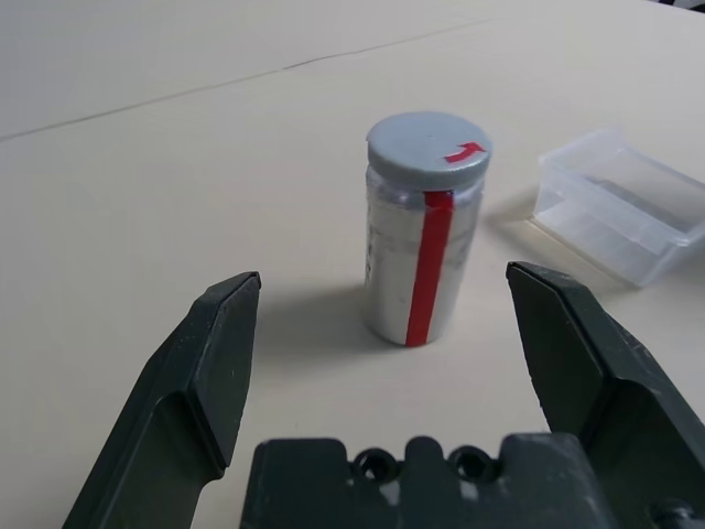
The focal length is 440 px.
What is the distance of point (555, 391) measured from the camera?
9.5cm

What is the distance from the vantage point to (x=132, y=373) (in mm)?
213

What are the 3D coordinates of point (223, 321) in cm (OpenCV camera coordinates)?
(-2.9, 1.2, 9.6)

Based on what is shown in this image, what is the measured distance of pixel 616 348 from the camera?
82 mm

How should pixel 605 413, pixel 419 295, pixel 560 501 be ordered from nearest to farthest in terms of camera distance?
pixel 560 501 → pixel 605 413 → pixel 419 295

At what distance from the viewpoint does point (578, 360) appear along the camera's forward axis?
0.086 m

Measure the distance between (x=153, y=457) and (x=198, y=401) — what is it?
1.1 cm

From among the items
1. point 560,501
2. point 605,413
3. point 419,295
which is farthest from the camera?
point 419,295

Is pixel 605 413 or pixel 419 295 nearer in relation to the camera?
pixel 605 413

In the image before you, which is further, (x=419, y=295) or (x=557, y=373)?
(x=419, y=295)

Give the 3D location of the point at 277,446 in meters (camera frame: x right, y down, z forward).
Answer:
(-0.011, 0.027, 0.065)

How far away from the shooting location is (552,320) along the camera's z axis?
9.9 cm

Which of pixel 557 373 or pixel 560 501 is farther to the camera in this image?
pixel 557 373

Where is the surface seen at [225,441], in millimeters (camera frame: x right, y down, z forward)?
(-26, 36, 90)

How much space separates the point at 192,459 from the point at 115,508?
23 millimetres

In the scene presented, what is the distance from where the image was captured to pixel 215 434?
85 mm

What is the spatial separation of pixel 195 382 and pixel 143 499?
0.064 ft

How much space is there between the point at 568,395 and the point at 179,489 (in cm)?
7.9

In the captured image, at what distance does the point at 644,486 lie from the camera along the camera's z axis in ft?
0.233

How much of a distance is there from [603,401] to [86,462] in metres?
0.199

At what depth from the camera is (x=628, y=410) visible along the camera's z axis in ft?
0.249

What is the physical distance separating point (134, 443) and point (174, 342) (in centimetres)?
2.3

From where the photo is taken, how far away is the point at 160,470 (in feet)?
0.243
